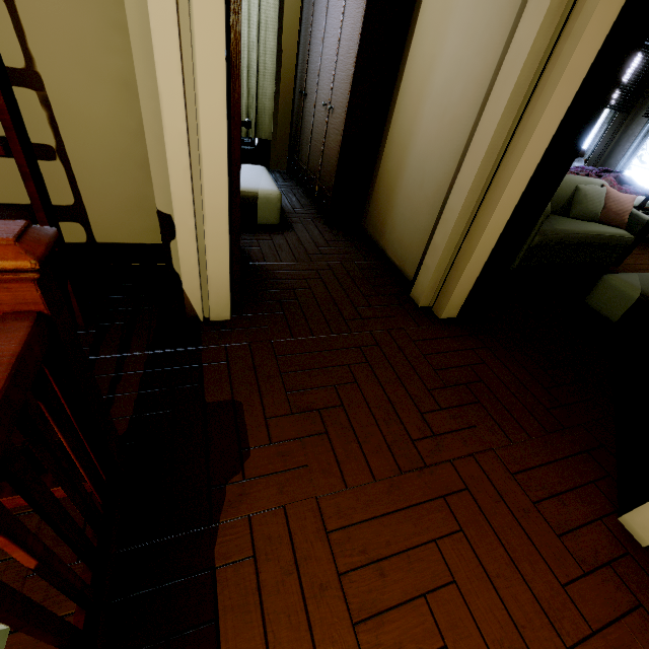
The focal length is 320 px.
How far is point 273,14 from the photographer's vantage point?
3854mm

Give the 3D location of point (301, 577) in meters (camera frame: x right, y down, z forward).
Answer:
(-0.08, 0.91, 1.17)

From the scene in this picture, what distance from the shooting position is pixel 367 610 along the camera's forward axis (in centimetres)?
113

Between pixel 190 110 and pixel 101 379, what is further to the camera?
pixel 101 379

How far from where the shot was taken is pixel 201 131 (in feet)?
4.80

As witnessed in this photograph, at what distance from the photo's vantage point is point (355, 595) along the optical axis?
1.16m

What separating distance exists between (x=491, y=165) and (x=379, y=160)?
5.10ft

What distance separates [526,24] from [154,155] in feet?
6.54

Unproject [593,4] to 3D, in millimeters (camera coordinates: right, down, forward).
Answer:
(1233, -1465, 1486)

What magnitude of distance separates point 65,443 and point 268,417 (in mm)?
912

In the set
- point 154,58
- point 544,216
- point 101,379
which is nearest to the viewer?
point 154,58

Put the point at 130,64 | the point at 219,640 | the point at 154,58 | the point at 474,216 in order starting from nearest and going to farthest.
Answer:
1. the point at 219,640
2. the point at 154,58
3. the point at 130,64
4. the point at 474,216

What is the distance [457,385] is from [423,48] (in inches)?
106

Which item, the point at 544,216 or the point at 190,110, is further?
the point at 544,216

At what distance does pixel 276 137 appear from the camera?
190 inches

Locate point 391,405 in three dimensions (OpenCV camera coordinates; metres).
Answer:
(0.38, 0.46, 1.85)

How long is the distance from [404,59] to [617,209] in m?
3.11

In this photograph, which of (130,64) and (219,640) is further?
(130,64)

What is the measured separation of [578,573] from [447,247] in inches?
75.1

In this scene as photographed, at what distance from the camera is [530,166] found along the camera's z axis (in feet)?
6.33

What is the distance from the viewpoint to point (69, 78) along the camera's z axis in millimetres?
1746

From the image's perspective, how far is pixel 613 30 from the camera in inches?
64.6

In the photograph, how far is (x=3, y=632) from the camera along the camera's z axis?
2.94 meters
